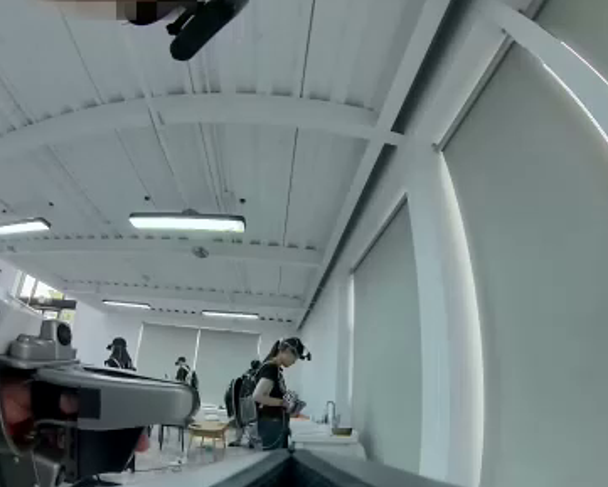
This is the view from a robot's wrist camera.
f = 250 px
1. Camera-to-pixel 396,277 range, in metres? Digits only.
1.92
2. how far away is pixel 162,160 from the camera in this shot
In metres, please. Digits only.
2.11
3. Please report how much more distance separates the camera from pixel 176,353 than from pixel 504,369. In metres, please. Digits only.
3.08
